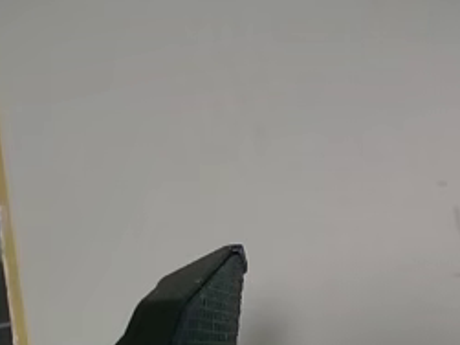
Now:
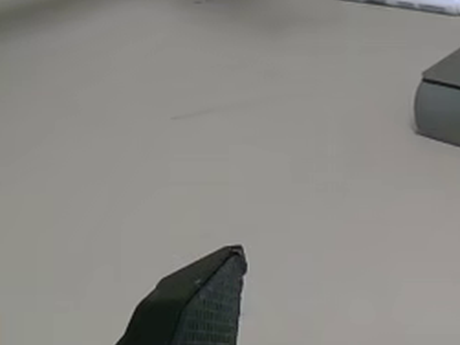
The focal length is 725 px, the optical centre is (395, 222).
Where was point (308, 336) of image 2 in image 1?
[328, 155]
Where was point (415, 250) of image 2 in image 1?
[439, 82]
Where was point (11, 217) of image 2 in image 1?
[20, 47]
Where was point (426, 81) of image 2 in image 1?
out of view
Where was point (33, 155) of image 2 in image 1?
out of view
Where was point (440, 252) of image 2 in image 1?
out of view
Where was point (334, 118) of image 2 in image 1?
out of view
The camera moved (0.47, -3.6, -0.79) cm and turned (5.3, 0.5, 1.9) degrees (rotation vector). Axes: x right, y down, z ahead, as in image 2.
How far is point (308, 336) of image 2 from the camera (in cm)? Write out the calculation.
Match in image 1: (328, 155)
Lens distortion: small
Without the rotation = (328, 155) rotated by (-5.3, -0.5, -1.9) degrees = (321, 225)
Disparity in y = 225 - 336 = -111 px
Pixels from centre = 225 - 222 = 3 px
Depth = (focal length * move down - pixels from centre * move ahead) / disparity = (725 * (-3.6) - 3 * (-0.79)) / (-111) = (-2610 - (-2.37)) / (-111) = -2607.63 / (-111) = 23.5 cm
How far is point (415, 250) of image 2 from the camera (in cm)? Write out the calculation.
Match in image 1: (439, 82)
Lens distortion: small
Without the rotation = (439, 82) rotated by (-5.3, -0.5, -1.9) degrees = (429, 149)
Disparity in y = 149 - 250 = -101 px
Pixels from centre = 149 - 222 = -73 px
Depth = (focal length * move down - pixels from centre * move ahead) / disparity = (725 * (-3.6) - (-73) * (-0.79)) / (-101) = (-2610 - 57.67) / (-101) = -2667.67 / (-101) = 26.4 cm
